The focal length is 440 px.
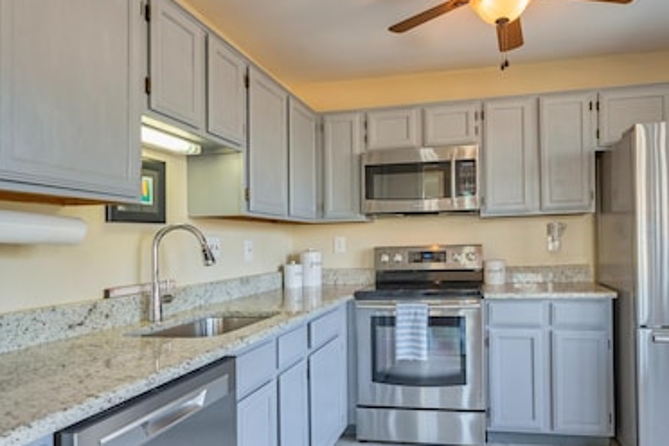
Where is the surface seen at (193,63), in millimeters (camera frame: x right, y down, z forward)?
(-554, -643, 1967)

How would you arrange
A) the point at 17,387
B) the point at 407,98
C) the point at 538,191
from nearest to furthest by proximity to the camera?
the point at 17,387, the point at 538,191, the point at 407,98

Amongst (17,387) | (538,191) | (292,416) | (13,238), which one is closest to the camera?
(17,387)

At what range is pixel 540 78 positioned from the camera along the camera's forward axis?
313 centimetres

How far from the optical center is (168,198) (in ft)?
7.57

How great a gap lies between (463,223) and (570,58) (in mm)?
1390

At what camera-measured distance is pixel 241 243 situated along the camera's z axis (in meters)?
2.91

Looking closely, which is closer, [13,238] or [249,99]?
[13,238]

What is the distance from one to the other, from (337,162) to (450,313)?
1.38 m

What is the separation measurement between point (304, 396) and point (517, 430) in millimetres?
1376

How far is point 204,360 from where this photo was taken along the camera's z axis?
1.34 metres

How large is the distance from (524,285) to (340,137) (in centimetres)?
169

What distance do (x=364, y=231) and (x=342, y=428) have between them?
4.87ft

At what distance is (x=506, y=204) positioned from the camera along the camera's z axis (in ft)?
9.47

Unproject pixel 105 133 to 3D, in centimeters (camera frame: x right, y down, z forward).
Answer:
(-70, -27, 154)

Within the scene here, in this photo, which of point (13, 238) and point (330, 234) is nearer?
point (13, 238)

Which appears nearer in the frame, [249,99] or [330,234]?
[249,99]

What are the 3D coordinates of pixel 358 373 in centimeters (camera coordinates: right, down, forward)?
(17, 96, 277)

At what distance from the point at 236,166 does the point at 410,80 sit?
1771 millimetres

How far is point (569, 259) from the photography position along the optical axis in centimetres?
299

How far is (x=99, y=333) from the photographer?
1.79 m

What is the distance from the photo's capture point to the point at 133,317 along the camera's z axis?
2.00 m

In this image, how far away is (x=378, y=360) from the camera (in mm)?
2738
